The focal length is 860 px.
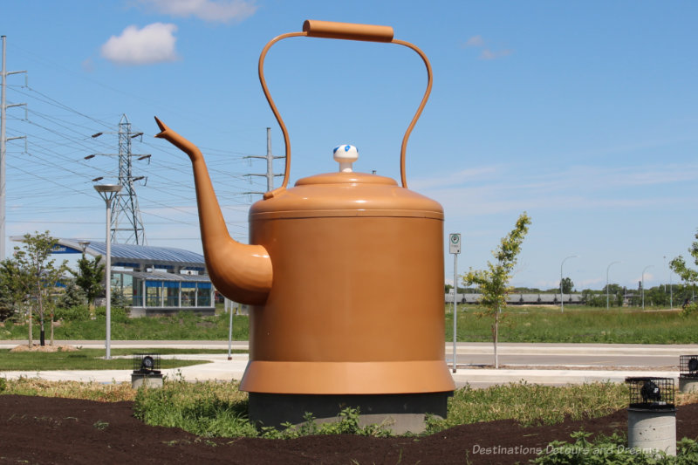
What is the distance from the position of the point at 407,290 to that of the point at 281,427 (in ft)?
5.75

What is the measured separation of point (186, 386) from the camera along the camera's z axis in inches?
456

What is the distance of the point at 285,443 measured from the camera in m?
7.28

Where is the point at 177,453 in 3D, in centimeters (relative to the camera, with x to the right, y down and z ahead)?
(-136, 175, 681)

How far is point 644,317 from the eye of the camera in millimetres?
42750

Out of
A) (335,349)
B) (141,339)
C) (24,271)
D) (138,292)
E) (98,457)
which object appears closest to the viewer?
(98,457)

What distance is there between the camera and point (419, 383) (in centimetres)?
795

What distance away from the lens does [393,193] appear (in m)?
8.22

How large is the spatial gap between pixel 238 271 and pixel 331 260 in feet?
2.97

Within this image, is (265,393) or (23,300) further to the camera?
(23,300)

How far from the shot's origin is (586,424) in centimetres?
781

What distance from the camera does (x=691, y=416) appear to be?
829 centimetres

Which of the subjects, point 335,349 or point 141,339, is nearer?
point 335,349

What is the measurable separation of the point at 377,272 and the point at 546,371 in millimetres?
11694

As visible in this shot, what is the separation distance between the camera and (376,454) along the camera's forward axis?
22.1ft

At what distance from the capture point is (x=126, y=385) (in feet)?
43.8

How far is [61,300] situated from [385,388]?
29.1 metres

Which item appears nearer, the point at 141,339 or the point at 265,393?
the point at 265,393

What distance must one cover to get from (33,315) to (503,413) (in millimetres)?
22078

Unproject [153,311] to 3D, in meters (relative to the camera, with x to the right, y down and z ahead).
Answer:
(-11.15, 4.49, 48.97)

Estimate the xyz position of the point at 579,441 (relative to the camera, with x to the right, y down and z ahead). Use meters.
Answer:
(1.68, 1.53, 6.24)

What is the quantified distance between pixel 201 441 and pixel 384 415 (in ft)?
5.54

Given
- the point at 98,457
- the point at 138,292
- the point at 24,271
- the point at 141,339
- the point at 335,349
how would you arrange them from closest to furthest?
the point at 98,457, the point at 335,349, the point at 24,271, the point at 141,339, the point at 138,292
